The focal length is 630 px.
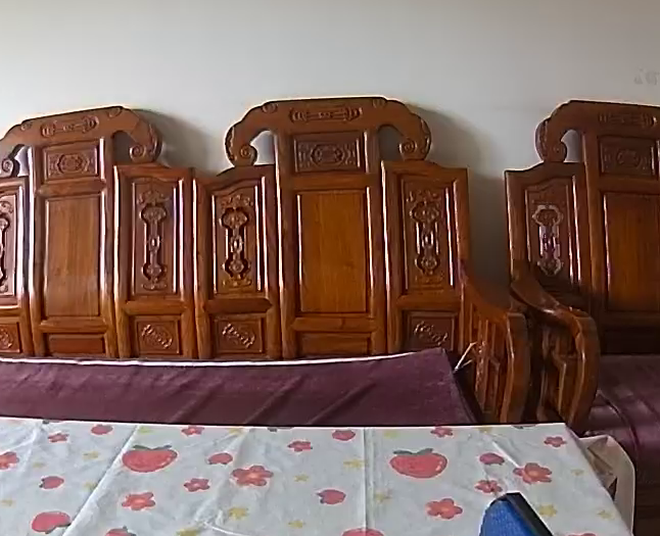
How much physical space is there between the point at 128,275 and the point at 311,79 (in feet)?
2.350

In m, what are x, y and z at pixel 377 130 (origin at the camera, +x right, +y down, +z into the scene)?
(0.127, -0.352, 1.589)

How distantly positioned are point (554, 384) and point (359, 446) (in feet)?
1.654

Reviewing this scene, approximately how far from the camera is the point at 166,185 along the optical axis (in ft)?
5.334

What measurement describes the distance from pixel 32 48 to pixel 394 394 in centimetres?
139.4

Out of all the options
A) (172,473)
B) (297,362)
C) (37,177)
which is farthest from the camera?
(37,177)

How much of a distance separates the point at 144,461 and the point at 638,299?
1.310m

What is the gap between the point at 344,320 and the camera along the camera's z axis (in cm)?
158.9

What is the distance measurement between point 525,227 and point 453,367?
0.414 metres

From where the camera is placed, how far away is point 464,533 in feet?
2.215

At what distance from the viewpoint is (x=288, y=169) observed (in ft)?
5.275

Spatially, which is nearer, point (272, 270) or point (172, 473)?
point (172, 473)

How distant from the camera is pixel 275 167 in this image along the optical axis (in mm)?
1608

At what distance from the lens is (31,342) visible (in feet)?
5.349

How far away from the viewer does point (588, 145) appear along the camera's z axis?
155.9 centimetres

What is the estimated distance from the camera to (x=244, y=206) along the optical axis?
161.5 cm

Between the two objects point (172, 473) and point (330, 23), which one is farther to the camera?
point (330, 23)

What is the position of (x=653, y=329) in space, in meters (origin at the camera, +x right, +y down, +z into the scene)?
(0.875, 0.141, 1.528)

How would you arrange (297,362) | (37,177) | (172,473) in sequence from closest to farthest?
(172,473), (297,362), (37,177)

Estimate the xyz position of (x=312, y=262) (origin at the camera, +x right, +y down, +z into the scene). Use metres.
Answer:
(-0.045, -0.013, 1.599)

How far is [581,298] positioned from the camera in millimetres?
1552

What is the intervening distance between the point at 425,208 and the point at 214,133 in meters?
0.594
